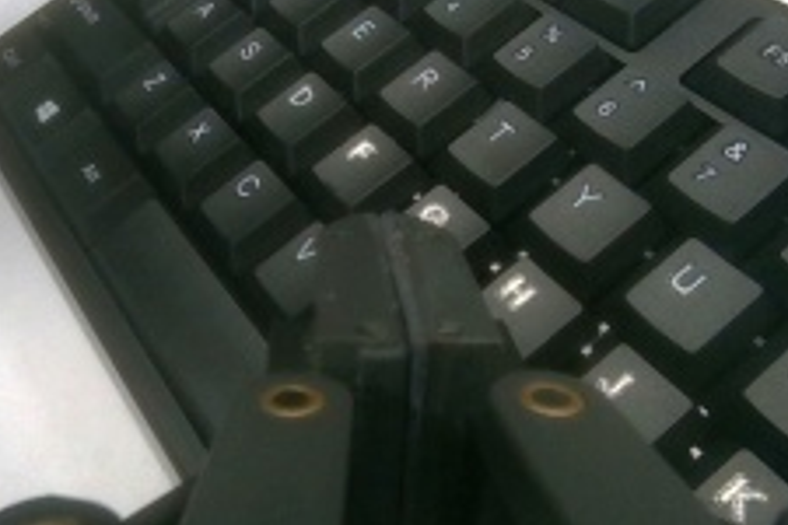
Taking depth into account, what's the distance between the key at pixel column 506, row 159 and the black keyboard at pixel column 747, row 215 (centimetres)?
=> around 3.6 cm
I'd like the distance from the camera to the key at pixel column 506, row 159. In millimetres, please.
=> around 124 mm
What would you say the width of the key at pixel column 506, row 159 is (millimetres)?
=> around 17 mm
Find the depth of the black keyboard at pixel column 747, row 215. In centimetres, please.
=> around 10.9 cm
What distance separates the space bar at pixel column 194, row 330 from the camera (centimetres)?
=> around 12.6 cm
